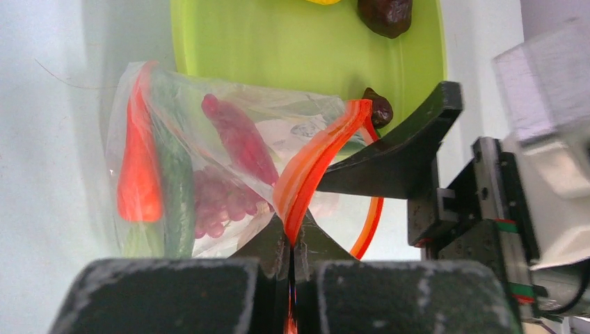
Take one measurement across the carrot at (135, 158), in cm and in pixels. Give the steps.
Actual size ≈ 11.7 cm
Opposite edges: (130, 96), (141, 221)
Size in pixels = √((141 - 130)² + (221 - 96)²) = 125 px
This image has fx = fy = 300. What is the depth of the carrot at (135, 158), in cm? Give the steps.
Depth = focal length × actual size / size in pixels = 300 × 11.7 / 125 = 28.1 cm
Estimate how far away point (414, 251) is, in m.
0.494
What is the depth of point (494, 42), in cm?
62.1
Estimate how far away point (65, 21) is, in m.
0.289
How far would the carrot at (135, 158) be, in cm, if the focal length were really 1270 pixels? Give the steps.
Depth = focal length × actual size / size in pixels = 1270 × 11.7 / 125 = 118.9 cm
